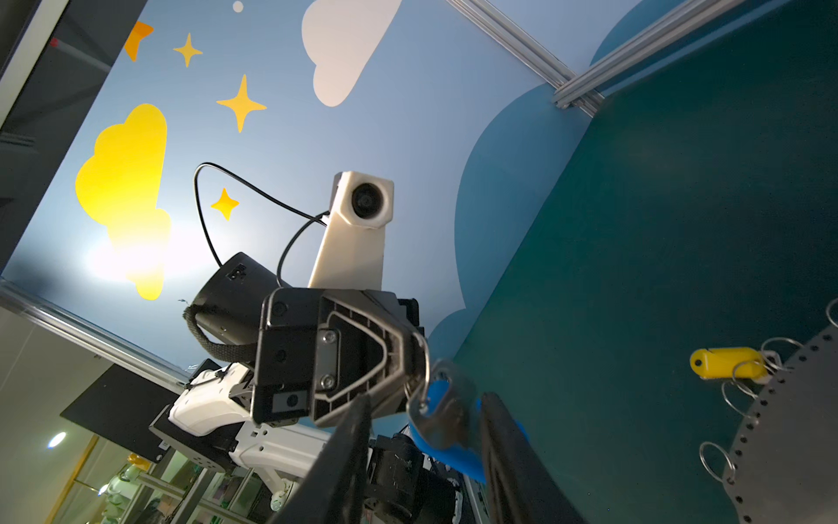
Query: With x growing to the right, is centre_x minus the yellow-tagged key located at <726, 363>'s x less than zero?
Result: yes
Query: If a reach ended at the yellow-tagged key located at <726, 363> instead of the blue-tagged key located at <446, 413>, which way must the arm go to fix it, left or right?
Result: left
